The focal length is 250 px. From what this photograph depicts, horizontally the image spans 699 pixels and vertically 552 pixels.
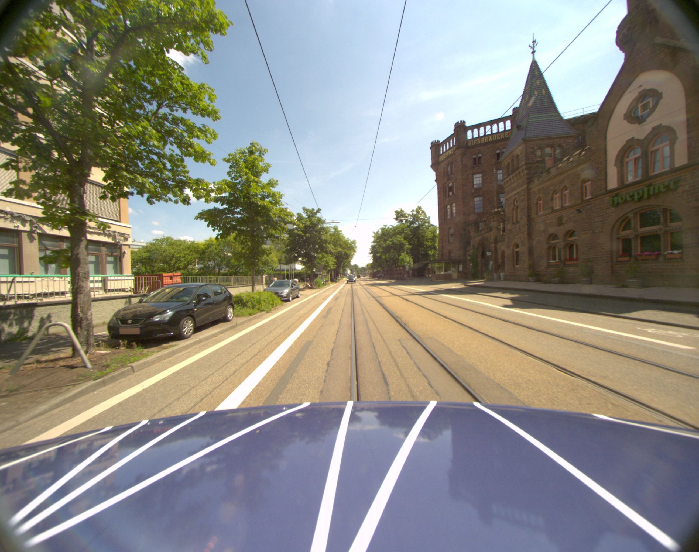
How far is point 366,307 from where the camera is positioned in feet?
39.5

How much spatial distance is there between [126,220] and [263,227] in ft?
53.2

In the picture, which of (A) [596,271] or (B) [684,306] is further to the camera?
(A) [596,271]

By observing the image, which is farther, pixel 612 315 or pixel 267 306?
pixel 267 306

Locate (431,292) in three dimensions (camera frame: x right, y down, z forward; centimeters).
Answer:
(639, 107, 1940)

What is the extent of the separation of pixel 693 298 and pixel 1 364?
2012cm

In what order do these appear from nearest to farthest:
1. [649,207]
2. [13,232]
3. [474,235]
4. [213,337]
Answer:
[213,337]
[649,207]
[13,232]
[474,235]

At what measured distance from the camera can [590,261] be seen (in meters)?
15.3

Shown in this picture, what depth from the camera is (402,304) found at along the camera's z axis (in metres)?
12.6

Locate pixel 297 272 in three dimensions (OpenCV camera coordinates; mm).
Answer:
(-14989, -1657, 69367)

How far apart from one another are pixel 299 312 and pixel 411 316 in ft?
17.5

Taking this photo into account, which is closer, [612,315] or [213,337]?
[213,337]

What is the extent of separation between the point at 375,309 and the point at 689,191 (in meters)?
14.4

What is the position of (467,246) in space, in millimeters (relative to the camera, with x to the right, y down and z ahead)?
(17194, -4800, 36223)

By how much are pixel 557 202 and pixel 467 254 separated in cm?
1826

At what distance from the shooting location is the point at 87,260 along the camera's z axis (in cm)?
1717

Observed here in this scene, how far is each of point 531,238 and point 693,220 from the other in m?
9.80

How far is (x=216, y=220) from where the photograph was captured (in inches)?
462

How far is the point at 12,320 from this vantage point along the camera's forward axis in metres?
6.44

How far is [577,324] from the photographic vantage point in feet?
24.0

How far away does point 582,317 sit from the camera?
847 cm

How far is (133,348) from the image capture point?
6184mm

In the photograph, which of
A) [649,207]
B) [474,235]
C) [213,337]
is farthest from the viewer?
[474,235]
